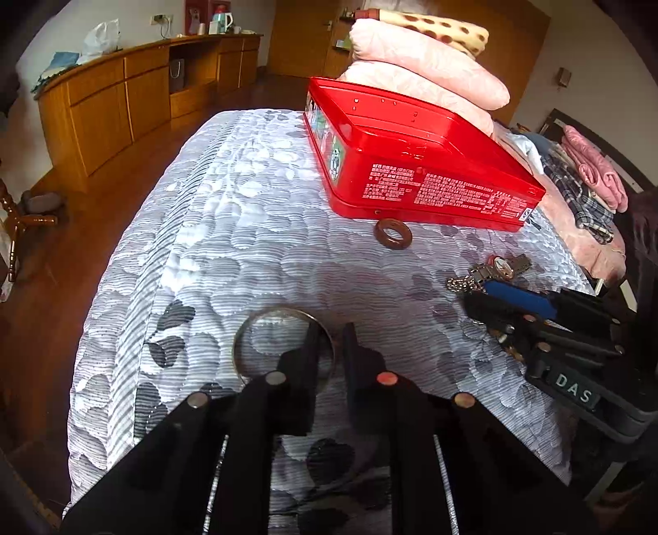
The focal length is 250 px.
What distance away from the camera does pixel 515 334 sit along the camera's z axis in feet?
0.36

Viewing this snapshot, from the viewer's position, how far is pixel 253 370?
110mm

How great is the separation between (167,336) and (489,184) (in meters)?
0.26

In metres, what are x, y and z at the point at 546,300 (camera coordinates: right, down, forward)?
(0.142, 0.020, 0.121)

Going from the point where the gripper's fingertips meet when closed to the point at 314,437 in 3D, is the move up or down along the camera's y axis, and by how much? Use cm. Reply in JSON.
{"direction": "down", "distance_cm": 3.9}

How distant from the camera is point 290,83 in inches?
102.49

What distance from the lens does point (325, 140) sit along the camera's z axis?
0.660 feet

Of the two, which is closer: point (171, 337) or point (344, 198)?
point (171, 337)

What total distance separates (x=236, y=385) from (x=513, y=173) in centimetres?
36.6

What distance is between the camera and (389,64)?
2.272ft

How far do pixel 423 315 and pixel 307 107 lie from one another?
0.29 meters

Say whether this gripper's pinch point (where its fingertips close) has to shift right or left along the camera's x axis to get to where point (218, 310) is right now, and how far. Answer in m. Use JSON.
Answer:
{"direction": "left", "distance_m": 0.059}

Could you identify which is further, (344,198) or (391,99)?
(391,99)

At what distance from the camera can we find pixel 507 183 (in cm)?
18.3

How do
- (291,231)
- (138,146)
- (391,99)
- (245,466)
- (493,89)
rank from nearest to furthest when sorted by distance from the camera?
(245,466) < (291,231) < (391,99) < (493,89) < (138,146)

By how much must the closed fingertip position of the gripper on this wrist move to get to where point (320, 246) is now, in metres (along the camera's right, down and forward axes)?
(-0.007, -0.051, 0.038)

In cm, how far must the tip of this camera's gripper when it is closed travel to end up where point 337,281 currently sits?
3.6

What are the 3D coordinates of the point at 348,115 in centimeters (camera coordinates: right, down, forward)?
(2.6, -23.0, 32.4)

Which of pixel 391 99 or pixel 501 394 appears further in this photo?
pixel 391 99

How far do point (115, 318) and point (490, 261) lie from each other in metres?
0.29

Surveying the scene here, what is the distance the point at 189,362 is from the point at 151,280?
0.190ft

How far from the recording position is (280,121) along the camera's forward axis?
29.9cm

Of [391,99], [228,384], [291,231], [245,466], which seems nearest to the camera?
[245,466]

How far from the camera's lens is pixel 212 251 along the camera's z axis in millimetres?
146

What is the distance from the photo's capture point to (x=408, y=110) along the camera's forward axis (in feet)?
1.08

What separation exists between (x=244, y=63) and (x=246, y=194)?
2.65m

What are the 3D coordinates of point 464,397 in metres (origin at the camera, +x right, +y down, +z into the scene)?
(0.042, 0.040, 0.064)
